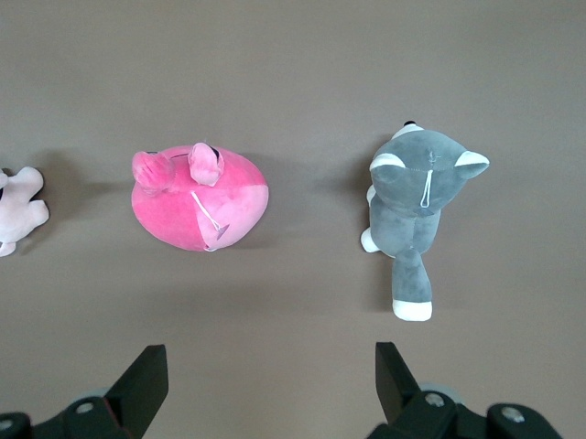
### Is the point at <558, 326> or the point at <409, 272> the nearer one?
Depth-wise, of the point at <558, 326> and the point at <409, 272>, the nearer is the point at <409, 272>.

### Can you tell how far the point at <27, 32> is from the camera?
From the lens, the point at <27, 32> is about 22.3 inches away.

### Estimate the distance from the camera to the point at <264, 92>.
Relative to the camera, the point at <264, 92> sits at a depth of 22.2 inches.

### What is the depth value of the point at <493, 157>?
Relative to the camera, the point at <493, 157> sits at a depth of 22.1 inches.

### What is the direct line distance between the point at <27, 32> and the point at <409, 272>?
The point at <409, 272> lies at a distance from the point at <27, 32> of about 27.7 inches.

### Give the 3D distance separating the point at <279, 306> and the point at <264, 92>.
The point at <264, 92> lies at a distance from the point at <279, 306> of about 13.8 inches.

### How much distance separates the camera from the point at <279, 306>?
Relative to the camera, the point at <279, 306> sits at a depth of 23.3 inches.

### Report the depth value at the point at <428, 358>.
The point at <428, 358> appears at a camera distance of 23.2 inches.

